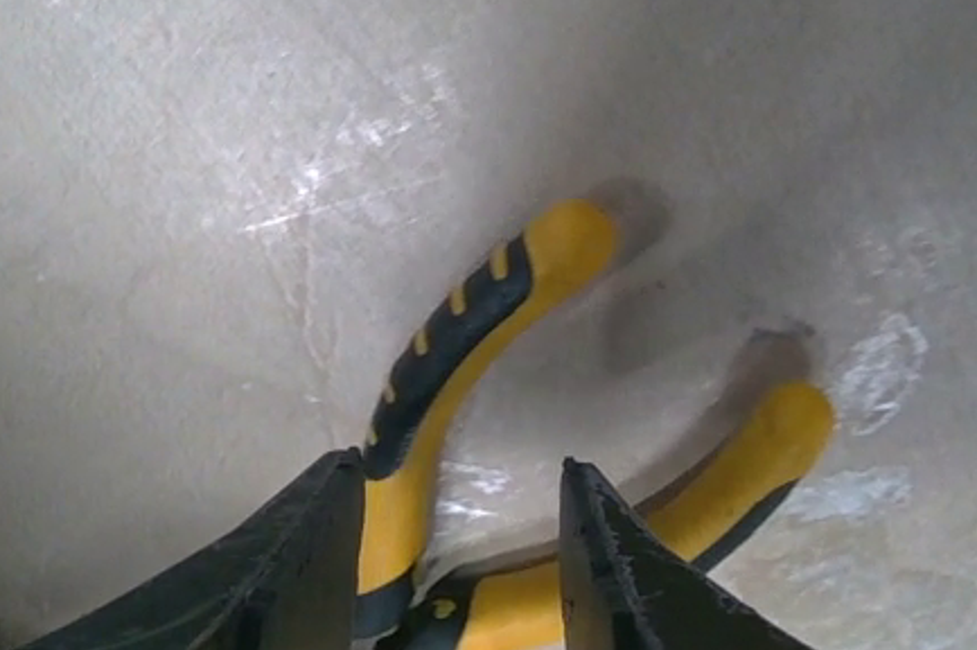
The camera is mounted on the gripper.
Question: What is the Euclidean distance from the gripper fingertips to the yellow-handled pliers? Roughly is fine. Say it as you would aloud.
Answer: Four centimetres

